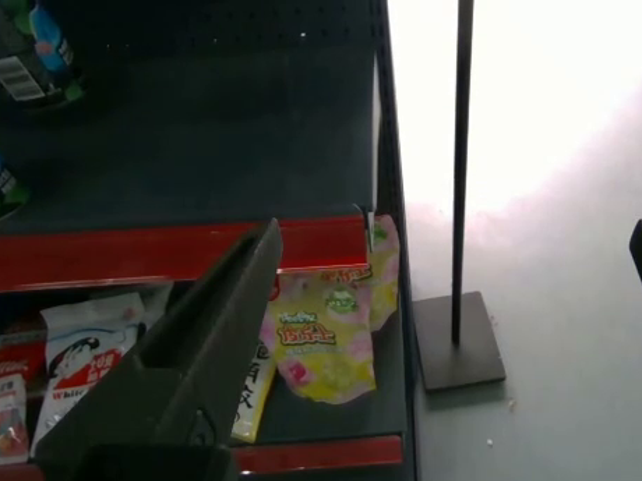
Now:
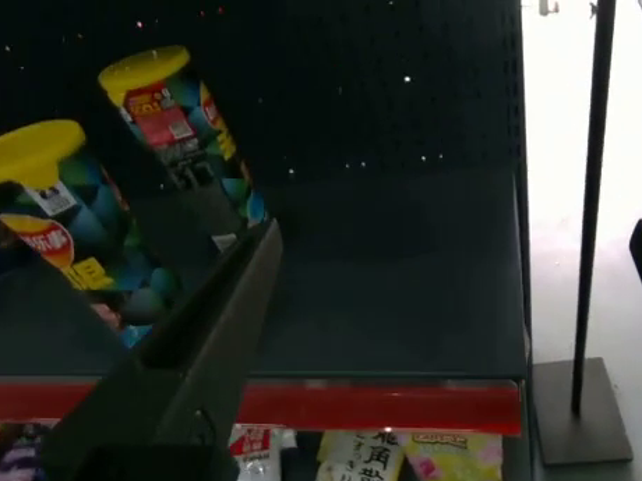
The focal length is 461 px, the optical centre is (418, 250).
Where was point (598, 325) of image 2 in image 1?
[472, 263]
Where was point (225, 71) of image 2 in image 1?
out of view
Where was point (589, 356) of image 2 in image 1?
[467, 290]
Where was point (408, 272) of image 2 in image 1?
[254, 127]
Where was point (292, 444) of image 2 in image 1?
hidden
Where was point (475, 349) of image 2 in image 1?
[319, 183]
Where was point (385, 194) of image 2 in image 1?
[237, 67]
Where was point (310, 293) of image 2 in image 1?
[140, 148]
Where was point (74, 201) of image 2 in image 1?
out of view
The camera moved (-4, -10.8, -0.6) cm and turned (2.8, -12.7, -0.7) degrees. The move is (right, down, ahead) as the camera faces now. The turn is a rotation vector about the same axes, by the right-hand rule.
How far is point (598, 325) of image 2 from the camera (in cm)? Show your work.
In image 1: (472, 263)
Lens distortion: small
Corrected for the turn = (472, 263) rotated by (-2.8, 12.7, 0.7) degrees = (580, 288)
Shift in y = 288 - 325 = -37 px
Pixels from centre = 288 - 250 = 38 px
Depth = (focal length * move down - pixels from centre * move ahead) / shift = (461 * (-10.8) - 38 * (-0.6)) / (-37) = (-4978.8 - (-22.8)) / (-37) = -4956 / (-37) = 133.9 cm
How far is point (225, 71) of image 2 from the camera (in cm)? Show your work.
In image 1: out of view, so can't triangulate
Estimated depth: about 50.4 cm
